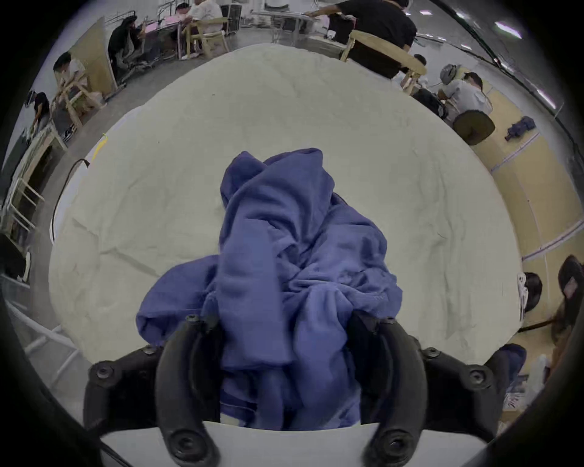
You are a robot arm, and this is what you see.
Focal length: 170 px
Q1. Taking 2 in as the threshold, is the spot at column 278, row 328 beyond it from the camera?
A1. Yes

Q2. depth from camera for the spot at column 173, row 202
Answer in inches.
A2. 5.8 in

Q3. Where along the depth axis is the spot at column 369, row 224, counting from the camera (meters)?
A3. 0.170 m

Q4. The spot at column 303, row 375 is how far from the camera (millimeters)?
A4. 78 mm

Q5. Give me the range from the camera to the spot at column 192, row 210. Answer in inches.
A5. 5.9 in

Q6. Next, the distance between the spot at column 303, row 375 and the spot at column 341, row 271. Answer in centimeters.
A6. 8.0 cm

